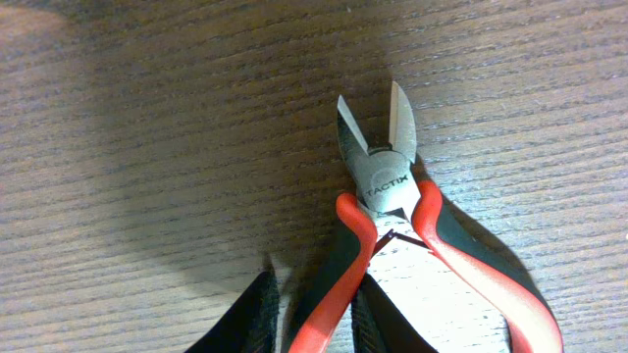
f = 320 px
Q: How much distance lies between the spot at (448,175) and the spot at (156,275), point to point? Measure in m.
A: ~0.090 m
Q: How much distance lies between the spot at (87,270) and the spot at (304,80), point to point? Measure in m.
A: ~0.086 m
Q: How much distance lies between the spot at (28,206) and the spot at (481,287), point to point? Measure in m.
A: ~0.127 m
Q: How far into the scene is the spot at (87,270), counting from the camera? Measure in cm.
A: ~9.5 cm
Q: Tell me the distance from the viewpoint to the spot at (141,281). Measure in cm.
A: ~9.7 cm
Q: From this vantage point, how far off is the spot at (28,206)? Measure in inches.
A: ~3.5 in
